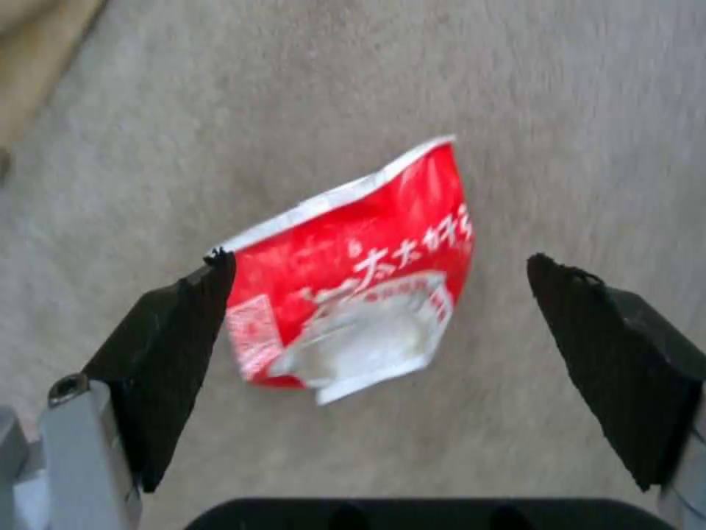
For the log: distance between the point at 91,245 and the red packet at 353,295 in cm? No need to be exact.
17 cm

How far is the point at 71,101 from me, looking through this camera in cm? No need to be exact.
24 cm

How far do you reckon the point at 54,309 is from the point at 159,43 in cm? No need to be exact.
15 cm

Quick check: how far is the point at 179,191 from the point at 71,101 in cm? No need to be exact.
9 cm

Length of the straight line joining the point at 89,107 and the point at 238,319 in cm? No need to be exact.
15 cm

Estimate depth: the point at 159,43. Report lengths in cm. No need to be exact.
24 cm

the depth at the red packet at 353,295 in cm? No need to be exact.
21 cm

The point at 238,319 — depth in cm? No need to be exact.
21 cm

